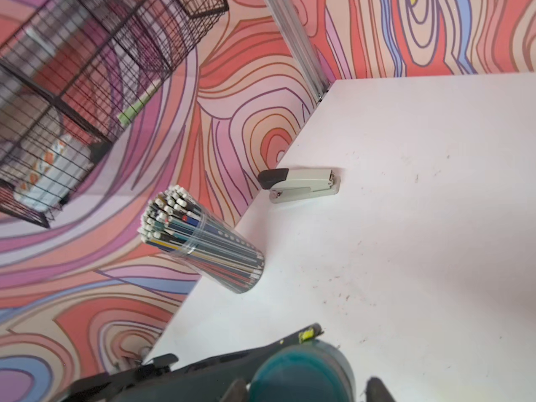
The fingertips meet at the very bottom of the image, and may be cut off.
Measured only along the gripper's pointing direction, how far away from the fingertips is the grey stapler at (299, 183) (inches)?
=> around 17 inches
Exercise: find the lateral displacement from the fingertips to the grey stapler at (299, 183). I need it in inches.
=> left by 1 inch
